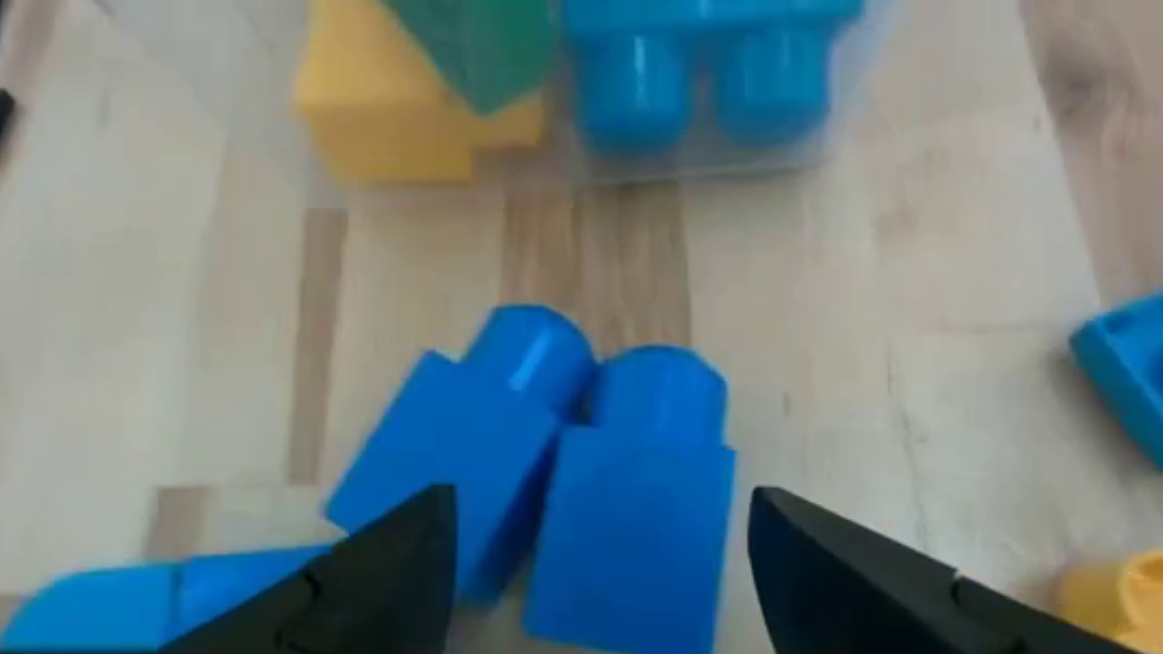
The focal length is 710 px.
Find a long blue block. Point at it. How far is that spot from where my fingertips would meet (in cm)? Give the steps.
Where the fingertips would meet: pixel (607, 512), depth ≈ 10.9 cm
Long blue block: pixel (648, 42), depth ≈ 14.9 cm
Ahead = object depth - fingertip depth = 14.9 - 10.9 = 4.0 cm
Right of the fingertips ≈ 1.3 cm
Down from the fingertips ≈ -9.3 cm
Straight-line distance = sqrt(ahead^2 + right^2 + down^2) = sqrt(4.0^2 + 1.3^2 + (-9.3)^2) = 10.2 cm
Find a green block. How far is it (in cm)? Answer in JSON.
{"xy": [488, 40], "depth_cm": 15.0}
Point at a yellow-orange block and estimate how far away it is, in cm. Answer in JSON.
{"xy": [397, 131], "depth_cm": 16.9}
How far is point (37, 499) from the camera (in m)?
0.179
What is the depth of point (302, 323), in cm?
18.3
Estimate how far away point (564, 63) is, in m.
0.159
